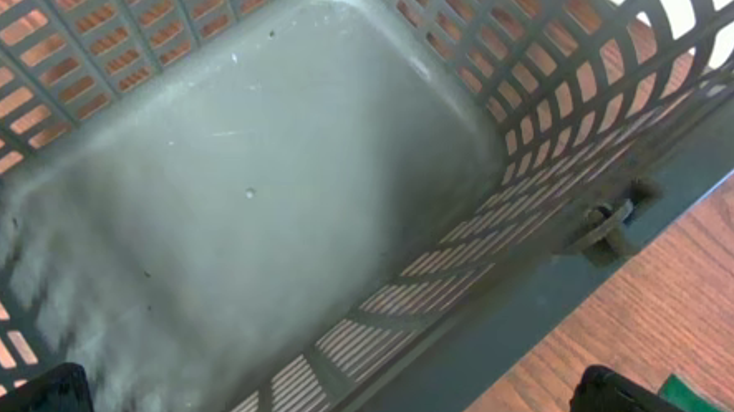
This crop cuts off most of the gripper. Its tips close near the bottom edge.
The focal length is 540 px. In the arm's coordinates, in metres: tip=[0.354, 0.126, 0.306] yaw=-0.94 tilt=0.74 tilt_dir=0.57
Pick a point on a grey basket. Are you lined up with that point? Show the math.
Grey basket: pixel (236, 245)
Where the gripper would land if it went straight down: (299, 372)
Offset right in the picture: about -0.047 m
Offset up in the picture: about 0.088 m
Picture right, in the arm's axes = (cos(yaw), sin(yaw)) = (cos(-0.94), sin(-0.94)) = (0.590, -0.808)
Picture up, in the arm's axes = (-sin(yaw), cos(yaw)) = (0.808, 0.590)
Move = offset right * picture right + offset up * picture up = -0.047 * (0.590, -0.808) + 0.088 * (0.808, 0.590) = (0.043, 0.090) m
Goal = tip + move = (0.354, 0.126) + (0.043, 0.090) = (0.397, 0.216) m
Distance to move = sqrt(0.043^2 + 0.090^2) = 0.100 m
Lined up (within 0.02 m)? 0.100 >= 0.02, so no
